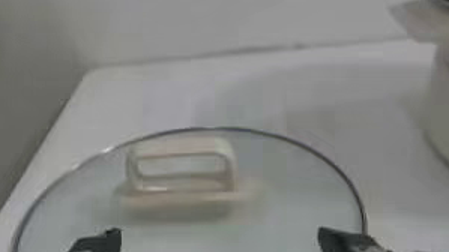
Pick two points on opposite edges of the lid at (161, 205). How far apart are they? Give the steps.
Physical size ≈ 28.7 cm
Endpoints: (32, 205), (361, 205)
Size in pixels = 361 - 32 = 329 px
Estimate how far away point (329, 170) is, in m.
0.444
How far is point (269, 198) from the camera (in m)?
0.417
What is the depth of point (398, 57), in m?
0.656
